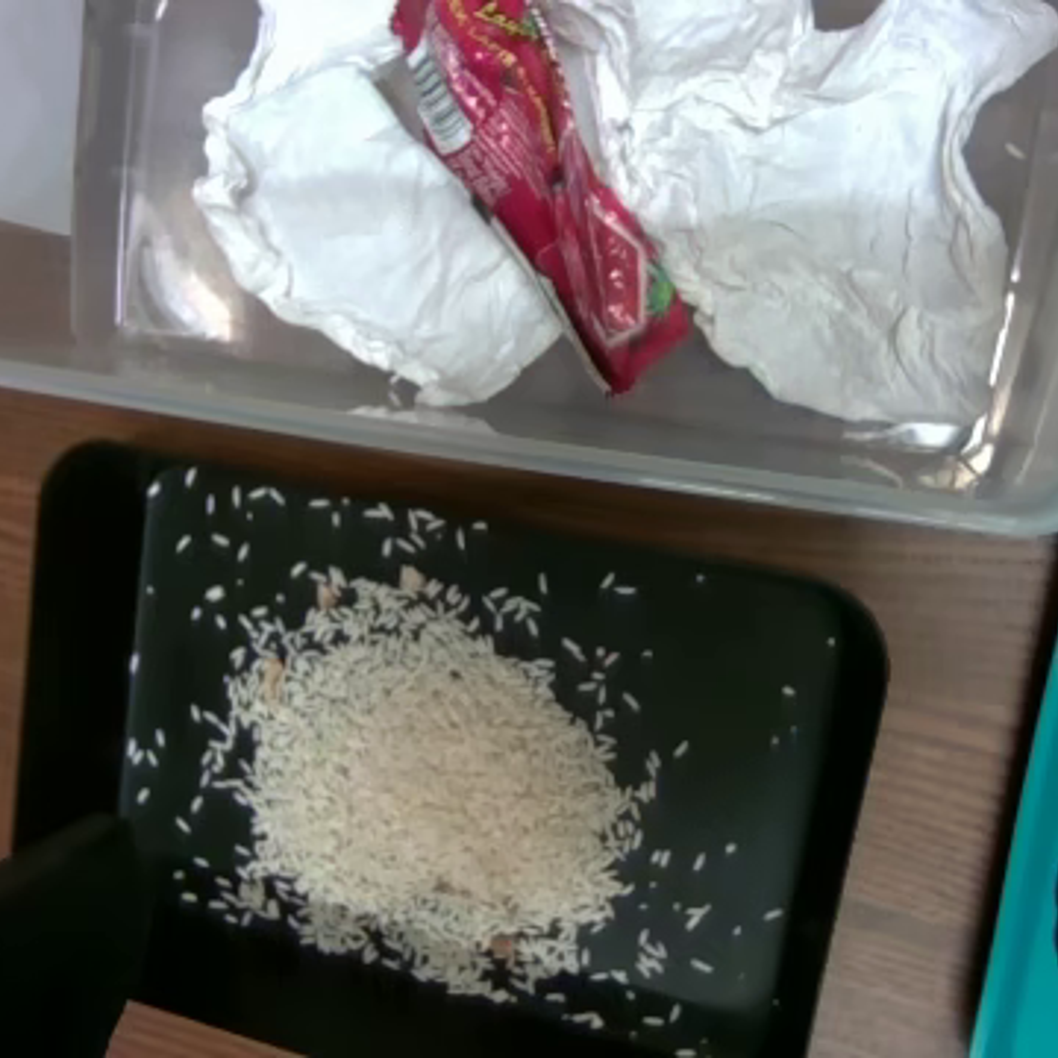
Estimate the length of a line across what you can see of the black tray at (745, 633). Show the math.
Real size ≈ 27.6 cm
Edge pixels: (27, 714), (844, 872)
Size in pixels = √((844 - 27)² + (872 - 714)²) = 832 px
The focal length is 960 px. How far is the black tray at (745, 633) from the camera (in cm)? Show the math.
Depth = focal length · real size / size in pixels = 960 · 27.6 / 832 = 31.8 cm
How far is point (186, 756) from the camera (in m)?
0.349
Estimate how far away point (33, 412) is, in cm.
35.3
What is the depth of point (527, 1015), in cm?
33.2
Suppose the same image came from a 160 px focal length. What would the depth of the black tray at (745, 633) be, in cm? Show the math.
Depth = focal length · real size / size in pixels = 160 · 27.6 / 832 = 5.3 cm
